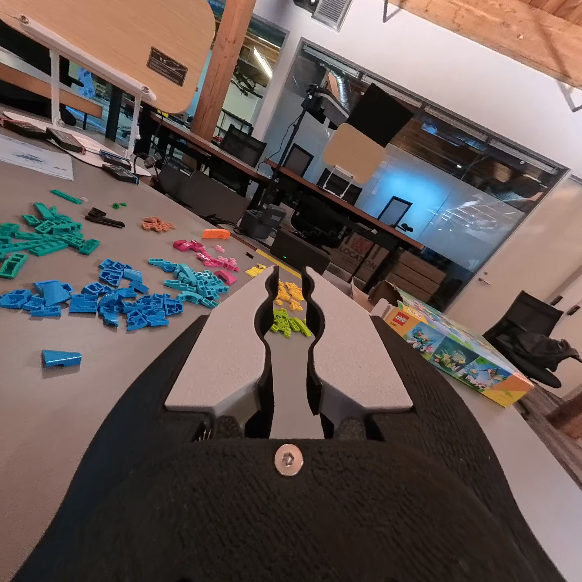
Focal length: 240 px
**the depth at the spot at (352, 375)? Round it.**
7 cm

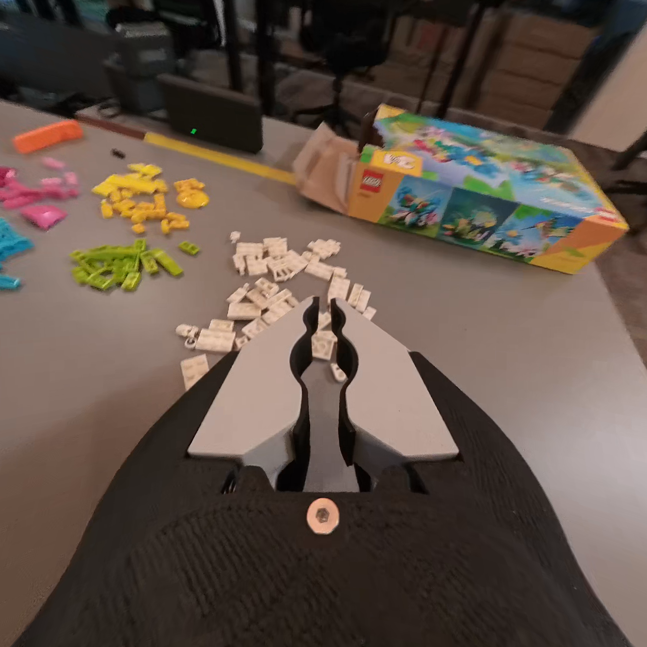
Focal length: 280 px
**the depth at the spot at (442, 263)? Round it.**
29 cm

